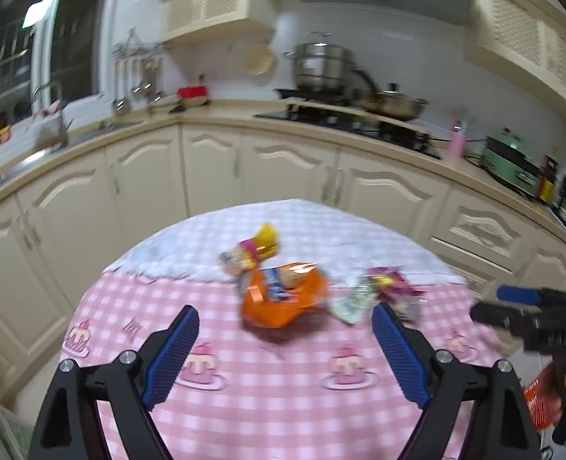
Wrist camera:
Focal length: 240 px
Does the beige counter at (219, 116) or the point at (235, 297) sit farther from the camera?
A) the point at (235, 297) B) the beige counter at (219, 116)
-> B
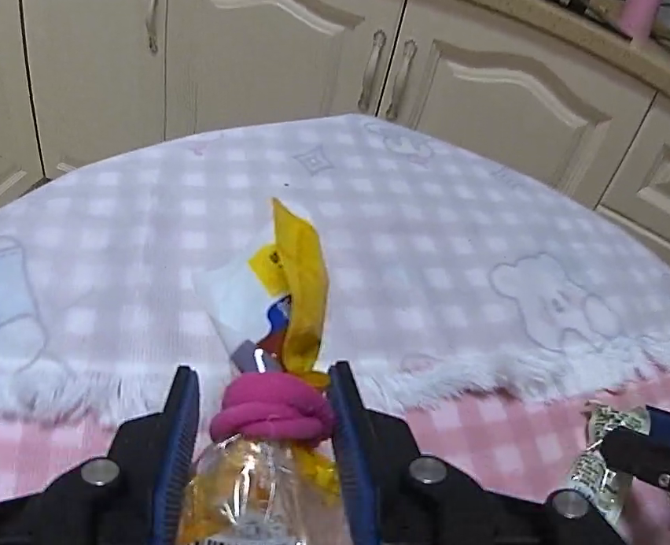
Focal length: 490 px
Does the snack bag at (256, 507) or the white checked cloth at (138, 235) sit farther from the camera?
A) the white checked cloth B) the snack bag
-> A
